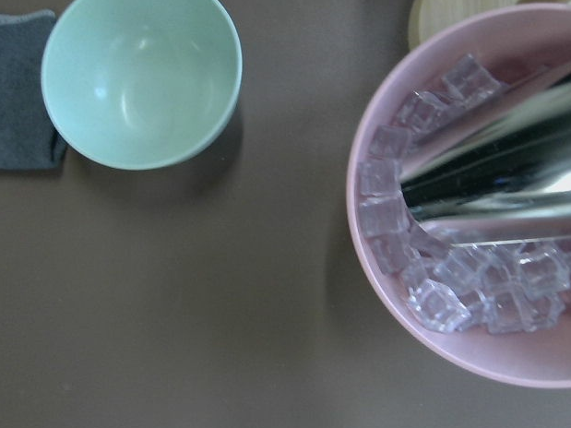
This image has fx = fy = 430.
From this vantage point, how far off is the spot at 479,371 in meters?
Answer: 0.220 m
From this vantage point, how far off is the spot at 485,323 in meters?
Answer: 0.260 m
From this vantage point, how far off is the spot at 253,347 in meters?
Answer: 0.320 m
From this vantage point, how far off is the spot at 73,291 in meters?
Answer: 0.333 m
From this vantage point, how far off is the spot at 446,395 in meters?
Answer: 0.308 m
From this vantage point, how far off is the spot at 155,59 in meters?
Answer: 0.333 m
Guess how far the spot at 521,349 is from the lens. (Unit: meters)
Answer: 0.250 m
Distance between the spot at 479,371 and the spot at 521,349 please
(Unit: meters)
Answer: 0.049 m
